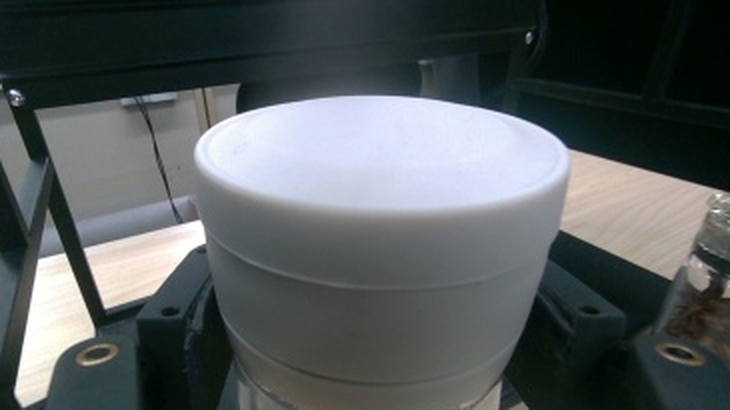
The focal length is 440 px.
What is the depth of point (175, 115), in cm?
167.1
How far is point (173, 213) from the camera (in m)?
1.677
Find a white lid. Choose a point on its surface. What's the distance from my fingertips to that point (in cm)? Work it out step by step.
Where the fingertips would meet: at (355, 270), depth ≈ 11.4 cm
White lid: at (349, 181), depth ≈ 5.8 cm
Ahead = object depth − fingertip depth = 5.8 − 11.4 = -5.6 cm
Right of the fingertips ≈ -0.5 cm
Down from the fingertips ≈ -1.5 cm
Total distance = √(ahead² + right² + down²) = √((-5.6)² + (-0.5)² + (-1.5)²) = 5.8 cm
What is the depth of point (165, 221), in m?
1.625
